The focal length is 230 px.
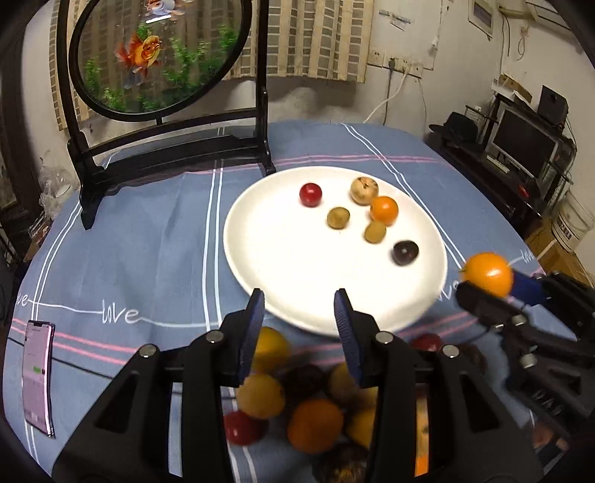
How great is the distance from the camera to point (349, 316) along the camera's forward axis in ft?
0.304

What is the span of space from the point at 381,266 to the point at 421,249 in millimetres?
63

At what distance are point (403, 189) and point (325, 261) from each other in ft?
0.673

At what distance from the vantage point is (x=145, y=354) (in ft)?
0.201

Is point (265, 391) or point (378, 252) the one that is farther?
point (378, 252)

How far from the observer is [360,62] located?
2.273 ft

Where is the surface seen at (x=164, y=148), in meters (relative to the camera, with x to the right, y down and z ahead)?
(-0.224, -0.148, 0.320)

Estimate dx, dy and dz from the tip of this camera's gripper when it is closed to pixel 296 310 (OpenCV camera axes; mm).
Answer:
(0, 31, 66)

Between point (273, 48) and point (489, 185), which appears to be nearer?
point (273, 48)

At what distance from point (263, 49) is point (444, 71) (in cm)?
123.1

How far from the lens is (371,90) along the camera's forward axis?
897 mm

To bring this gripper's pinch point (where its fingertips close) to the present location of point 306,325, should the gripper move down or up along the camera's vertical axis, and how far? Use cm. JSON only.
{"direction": "down", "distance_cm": 3.3}

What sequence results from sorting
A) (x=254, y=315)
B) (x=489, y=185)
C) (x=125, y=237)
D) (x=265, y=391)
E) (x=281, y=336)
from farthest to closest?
(x=489, y=185) → (x=125, y=237) → (x=281, y=336) → (x=265, y=391) → (x=254, y=315)

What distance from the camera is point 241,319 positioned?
0.093 meters

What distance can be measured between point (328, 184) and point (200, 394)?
1.043 feet

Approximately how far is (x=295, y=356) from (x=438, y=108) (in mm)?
1429

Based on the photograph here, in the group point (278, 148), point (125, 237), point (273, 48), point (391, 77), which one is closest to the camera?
point (125, 237)

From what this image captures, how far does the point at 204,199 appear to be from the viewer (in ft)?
1.049

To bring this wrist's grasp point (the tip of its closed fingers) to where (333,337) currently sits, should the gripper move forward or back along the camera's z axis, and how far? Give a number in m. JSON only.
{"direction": "forward", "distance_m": 0.061}

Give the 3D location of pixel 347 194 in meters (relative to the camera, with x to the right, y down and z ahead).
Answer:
(0.074, -0.061, 0.330)

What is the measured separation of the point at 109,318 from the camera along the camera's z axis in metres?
0.169

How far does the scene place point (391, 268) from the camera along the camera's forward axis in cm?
24.4

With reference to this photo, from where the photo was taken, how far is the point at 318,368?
15.2cm

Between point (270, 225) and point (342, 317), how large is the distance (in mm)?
193

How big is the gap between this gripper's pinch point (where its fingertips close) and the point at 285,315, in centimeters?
4.8

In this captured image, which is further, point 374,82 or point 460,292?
point 374,82

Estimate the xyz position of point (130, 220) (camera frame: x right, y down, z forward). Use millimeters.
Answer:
(-251, -23, 277)
